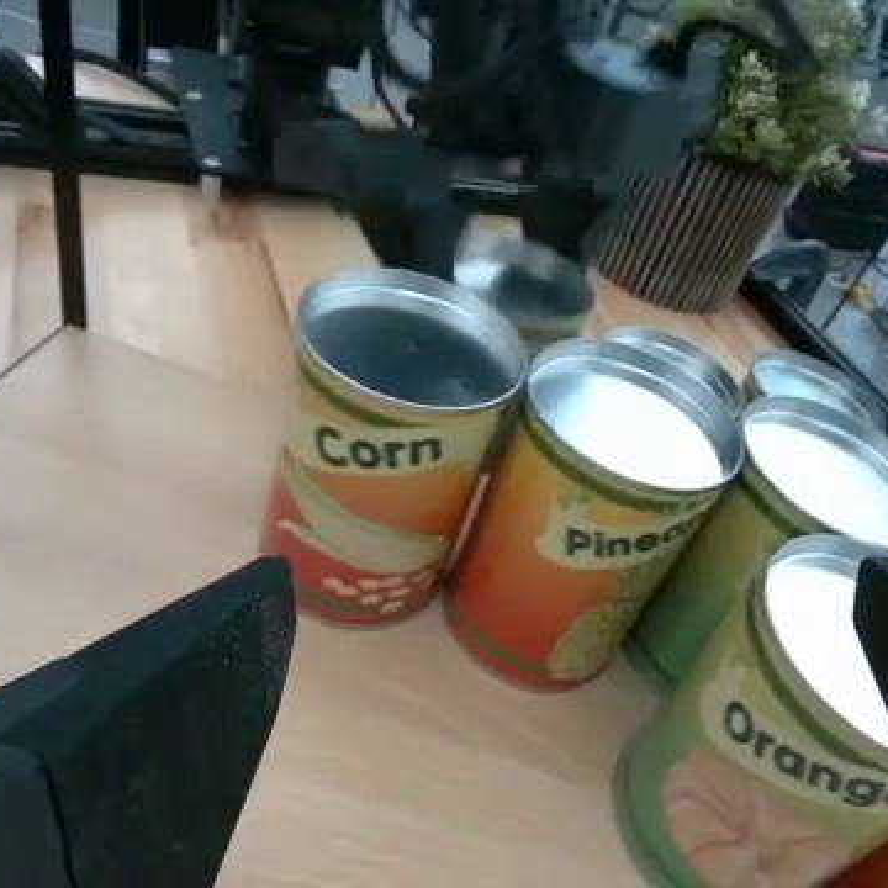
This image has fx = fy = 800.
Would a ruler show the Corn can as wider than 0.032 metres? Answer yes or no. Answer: yes
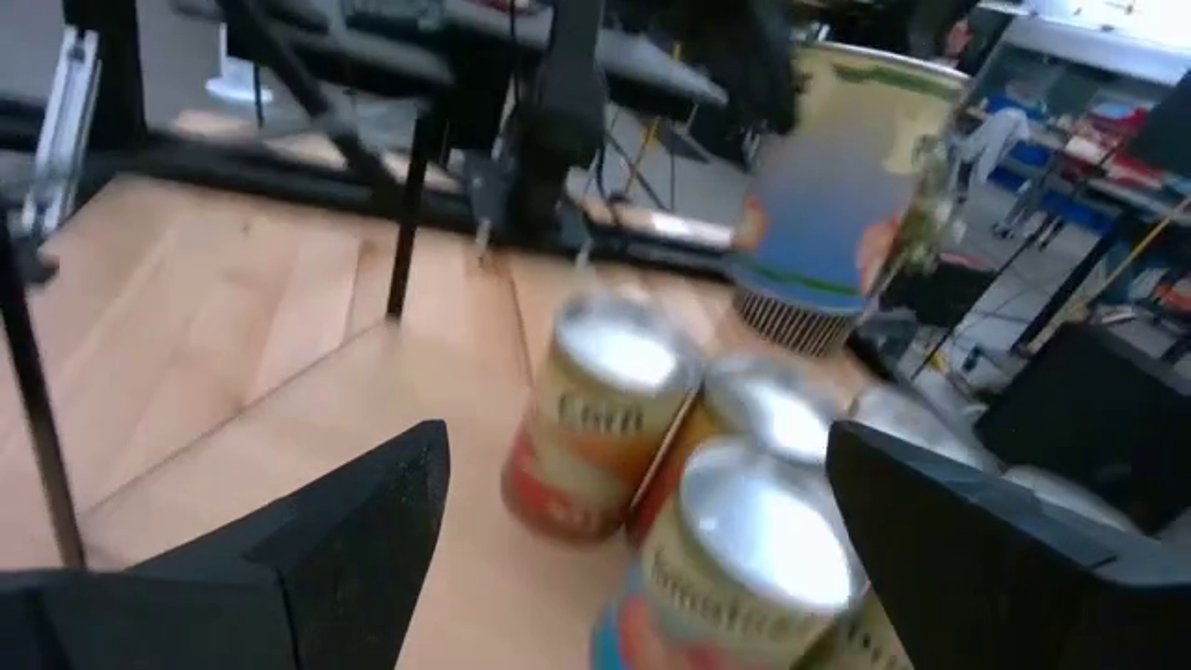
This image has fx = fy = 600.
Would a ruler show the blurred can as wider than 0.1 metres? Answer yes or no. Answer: no
